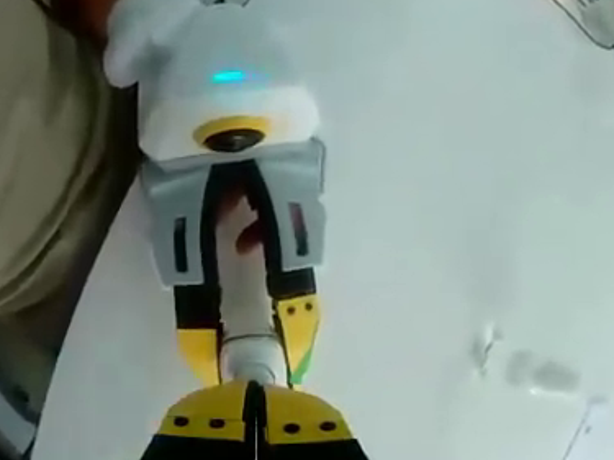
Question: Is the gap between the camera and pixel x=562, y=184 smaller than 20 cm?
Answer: Nope

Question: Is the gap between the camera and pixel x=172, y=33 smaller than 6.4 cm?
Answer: Nope

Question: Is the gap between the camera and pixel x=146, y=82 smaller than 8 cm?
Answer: Nope

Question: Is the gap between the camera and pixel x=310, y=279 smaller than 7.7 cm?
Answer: Nope

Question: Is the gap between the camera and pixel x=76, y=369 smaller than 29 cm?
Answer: Yep

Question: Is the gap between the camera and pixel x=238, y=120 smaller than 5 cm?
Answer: Nope

